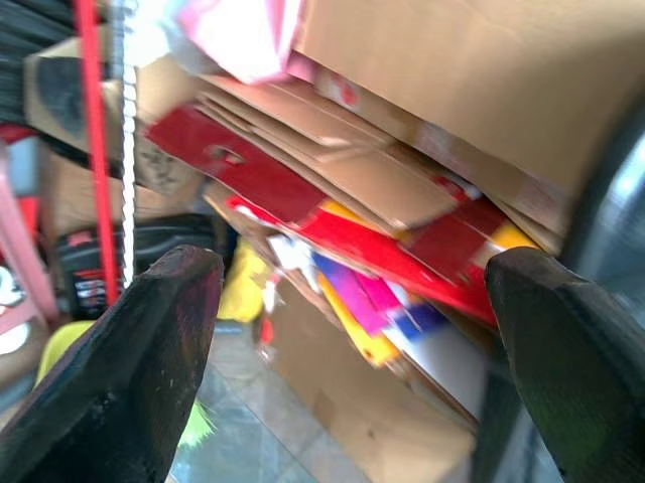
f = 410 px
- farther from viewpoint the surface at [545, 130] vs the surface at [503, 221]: The surface at [503, 221].
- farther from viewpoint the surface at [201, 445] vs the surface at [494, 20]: The surface at [201, 445].
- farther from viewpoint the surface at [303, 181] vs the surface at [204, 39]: The surface at [204, 39].
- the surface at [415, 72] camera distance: 41.7 cm.
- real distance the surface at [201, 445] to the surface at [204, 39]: 69.9 cm.
